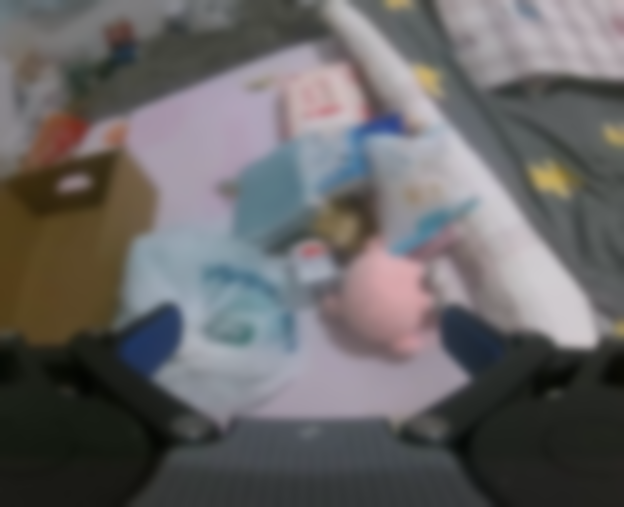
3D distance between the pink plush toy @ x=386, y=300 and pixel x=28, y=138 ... 73.8 in
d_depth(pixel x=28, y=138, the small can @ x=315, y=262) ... 40.3 in
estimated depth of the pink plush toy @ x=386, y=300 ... 17.1 in
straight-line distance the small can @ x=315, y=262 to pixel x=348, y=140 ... 6.3 in
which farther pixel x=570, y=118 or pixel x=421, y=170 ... Pixel x=570, y=118
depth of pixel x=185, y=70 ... 65.9 in
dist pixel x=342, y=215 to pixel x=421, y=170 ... 4.6 in
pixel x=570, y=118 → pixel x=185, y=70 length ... 64.9 in
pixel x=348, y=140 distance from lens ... 19.7 in
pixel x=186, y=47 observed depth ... 66.7 in
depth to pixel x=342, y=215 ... 19.8 in
